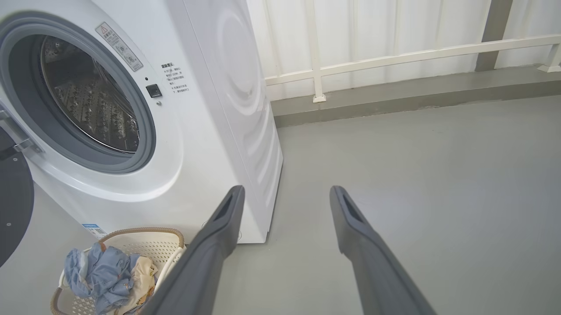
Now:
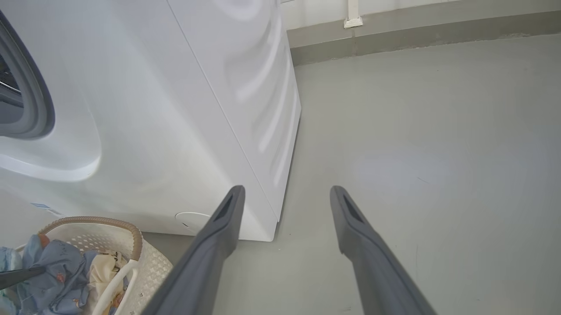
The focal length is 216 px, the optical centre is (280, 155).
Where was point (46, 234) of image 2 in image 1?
[104, 242]
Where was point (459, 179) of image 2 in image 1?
[380, 200]
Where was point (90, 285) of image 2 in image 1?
[135, 277]
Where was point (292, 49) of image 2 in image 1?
[276, 116]
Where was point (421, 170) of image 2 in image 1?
[359, 196]
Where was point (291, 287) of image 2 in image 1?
[277, 269]
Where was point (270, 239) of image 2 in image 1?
[264, 242]
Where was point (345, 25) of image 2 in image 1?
[313, 101]
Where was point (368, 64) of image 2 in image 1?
[330, 127]
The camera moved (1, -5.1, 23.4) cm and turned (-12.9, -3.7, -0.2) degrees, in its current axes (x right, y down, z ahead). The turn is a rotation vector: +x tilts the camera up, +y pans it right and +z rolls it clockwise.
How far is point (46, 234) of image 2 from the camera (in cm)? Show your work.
Match in image 1: (104, 242)
Lens distortion: too large to triangulate
Estimated depth: about 37.5 cm
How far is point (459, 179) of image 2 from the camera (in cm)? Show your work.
Match in image 1: (380, 200)
Lens distortion: small
With the camera's turn undone = (380, 200) rotated by (12.9, 3.7, 0.2) degrees = (395, 152)
Parallax in x = 395 - 459 = -64 px
Pixels from centre = 395 - 280 = 115 px
Depth = (focal length * move right - pixels from centre * move ahead) / parallax = (216 * 1 - 115 * 23.4) / (-64) = (216 - 2691) / (-64) = -2475 / (-64) = 38.7 cm
